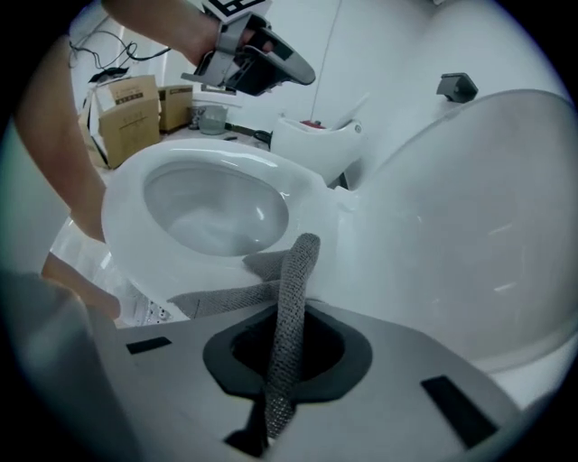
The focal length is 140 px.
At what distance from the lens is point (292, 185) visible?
0.294 meters

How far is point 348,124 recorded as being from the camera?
0.707 m

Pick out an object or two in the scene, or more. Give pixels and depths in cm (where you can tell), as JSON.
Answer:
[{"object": "seat", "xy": [125, 195]}, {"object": "cloth", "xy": [292, 297], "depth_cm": 8.9}]

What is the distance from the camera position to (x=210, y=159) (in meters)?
0.272

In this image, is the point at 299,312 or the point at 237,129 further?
the point at 237,129

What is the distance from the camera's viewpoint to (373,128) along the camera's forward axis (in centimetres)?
108.0

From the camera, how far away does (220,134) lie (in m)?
1.337

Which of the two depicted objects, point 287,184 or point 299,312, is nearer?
point 299,312

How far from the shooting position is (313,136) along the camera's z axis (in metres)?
0.779

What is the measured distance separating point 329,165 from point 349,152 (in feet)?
0.530

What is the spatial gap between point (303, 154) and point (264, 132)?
0.843m

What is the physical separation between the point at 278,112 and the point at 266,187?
168.7 centimetres

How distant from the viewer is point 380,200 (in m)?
0.250

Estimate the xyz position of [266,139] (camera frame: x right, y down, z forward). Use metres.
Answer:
(-0.321, -1.137, 1.449)

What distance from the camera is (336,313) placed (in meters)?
0.082

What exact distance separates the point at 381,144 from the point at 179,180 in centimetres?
131.7

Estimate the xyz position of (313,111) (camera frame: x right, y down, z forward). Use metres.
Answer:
(0.233, -1.400, 1.253)
